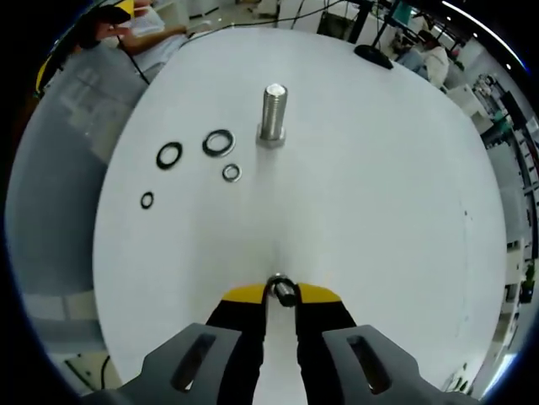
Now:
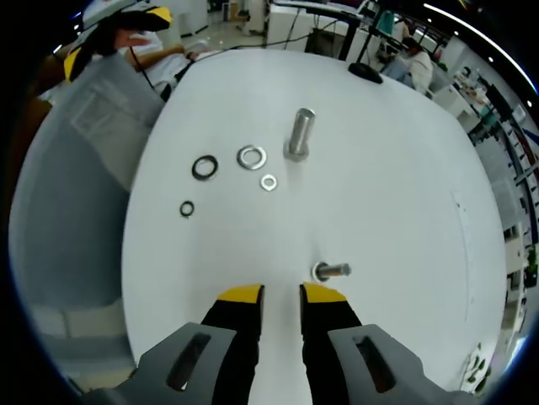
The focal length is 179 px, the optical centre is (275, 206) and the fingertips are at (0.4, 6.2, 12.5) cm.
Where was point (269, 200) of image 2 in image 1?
[233, 190]
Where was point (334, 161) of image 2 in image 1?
[320, 150]
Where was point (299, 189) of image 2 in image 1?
[270, 179]
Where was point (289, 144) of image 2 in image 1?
[261, 128]
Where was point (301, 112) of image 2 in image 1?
[268, 89]
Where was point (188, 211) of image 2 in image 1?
[148, 203]
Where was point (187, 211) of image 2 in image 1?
[147, 202]
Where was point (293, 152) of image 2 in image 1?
[266, 137]
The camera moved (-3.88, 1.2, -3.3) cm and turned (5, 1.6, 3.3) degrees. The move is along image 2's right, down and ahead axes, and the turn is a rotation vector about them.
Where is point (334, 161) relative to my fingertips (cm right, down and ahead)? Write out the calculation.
Same point in image 1: (320, 150)
Lens distortion: too large to triangulate
Depth ≈ 22.2 cm
Right of the camera ≈ 7.8 cm
Down from the camera ≈ -5.9 cm
From the fingertips = (right, down, depth) - fingertips = (7.8, -5.9, 22.2) - (0.4, 6.2, 12.5) = (7.4, -12.1, 9.7) cm
Between the fingers? no
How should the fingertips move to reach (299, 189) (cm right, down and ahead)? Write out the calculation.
Same point in image 1: (270, 179)
Lens distortion: small
With the camera's turn undone = (270, 179) rotated by (-5, -1.6, -3.3) degrees = (264, 195)
Shift in x = 264 - 299 = -35 px
Pixels from centre = 264 - 275 = -11 px
Depth = (focal length * move right - pixels from centre * move ahead) / shift = (179 * (-3.88) - (-11) * (-3.3)) / (-35) = (-694.52 - 36.3) / (-35) = -730.82 / (-35) = 20.9 cm
Right of the camera = (x - centre x) * depth / focal length = (299 - 275) * 20.9 / 179 = 2.8 cm
Down from the camera = (y - centre y) * depth / focal length = (189 - 206) * 20.9 / 179 = -2.0 cm
From the fingertips = (right, down, depth) - fingertips = (2.8, -2.0, 20.9) - (0.4, 6.2, 12.5) = (2.4, -8.2, 8.4) cm
Between the fingers? no
